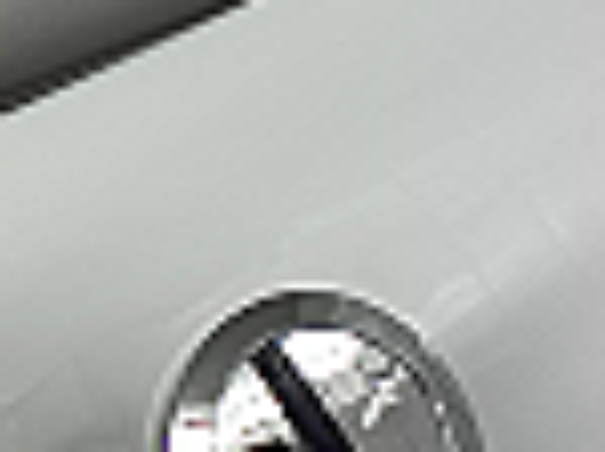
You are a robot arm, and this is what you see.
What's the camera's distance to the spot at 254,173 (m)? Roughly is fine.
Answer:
0.19 m
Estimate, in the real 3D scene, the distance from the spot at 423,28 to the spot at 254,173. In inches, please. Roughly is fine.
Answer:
3 in
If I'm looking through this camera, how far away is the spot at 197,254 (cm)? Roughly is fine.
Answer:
17 cm
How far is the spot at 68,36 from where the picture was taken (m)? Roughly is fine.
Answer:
0.18 m
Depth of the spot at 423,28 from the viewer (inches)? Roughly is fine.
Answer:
9 in
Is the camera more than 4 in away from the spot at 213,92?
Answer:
yes
